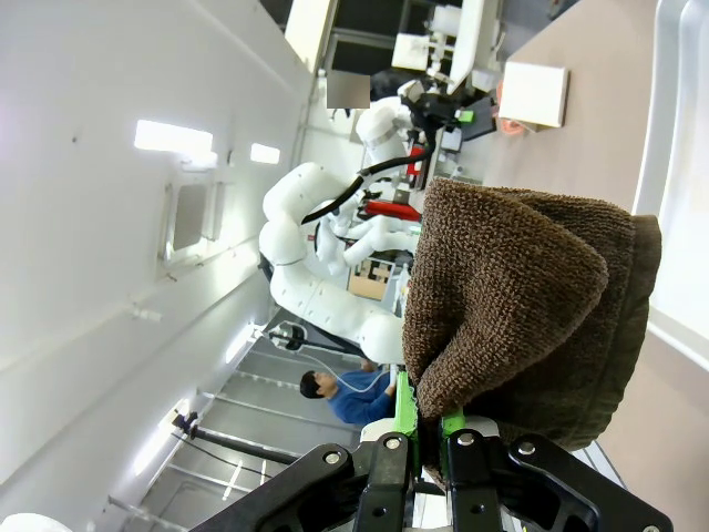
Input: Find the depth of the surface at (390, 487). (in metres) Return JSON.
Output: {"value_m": 0.09}
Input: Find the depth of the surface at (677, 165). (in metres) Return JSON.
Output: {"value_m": 0.28}
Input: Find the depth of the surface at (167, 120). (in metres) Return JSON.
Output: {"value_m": 2.43}
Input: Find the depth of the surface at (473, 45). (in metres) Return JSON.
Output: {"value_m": 1.49}
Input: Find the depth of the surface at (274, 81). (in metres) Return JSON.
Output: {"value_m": 4.14}
